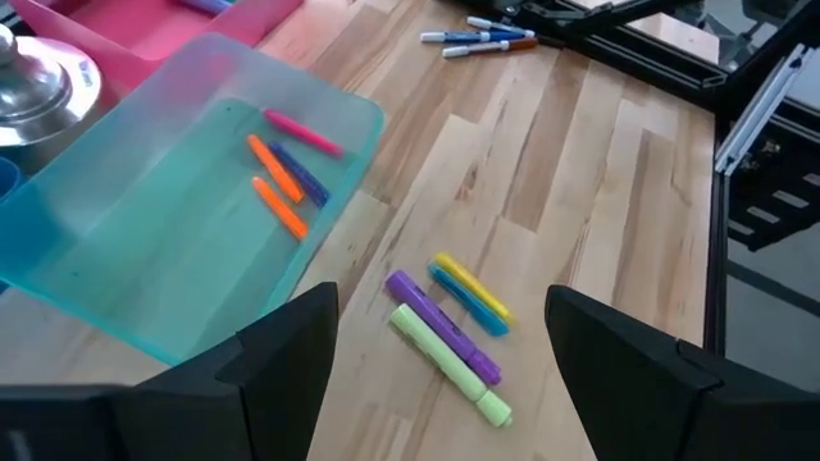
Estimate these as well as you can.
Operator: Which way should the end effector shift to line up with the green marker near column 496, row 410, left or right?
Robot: right
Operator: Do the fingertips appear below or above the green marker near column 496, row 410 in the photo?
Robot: above
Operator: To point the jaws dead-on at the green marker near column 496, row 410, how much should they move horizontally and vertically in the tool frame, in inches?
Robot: 2.1 in right, 7.0 in down
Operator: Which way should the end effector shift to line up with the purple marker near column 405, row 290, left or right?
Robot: left
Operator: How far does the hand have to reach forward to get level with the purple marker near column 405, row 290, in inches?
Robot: 8.4 in
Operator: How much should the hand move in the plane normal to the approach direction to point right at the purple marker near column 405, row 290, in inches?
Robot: 0.7 in left, 4.2 in down
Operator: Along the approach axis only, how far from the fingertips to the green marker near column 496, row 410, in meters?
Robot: 0.153 m
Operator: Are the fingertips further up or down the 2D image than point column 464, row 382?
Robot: up
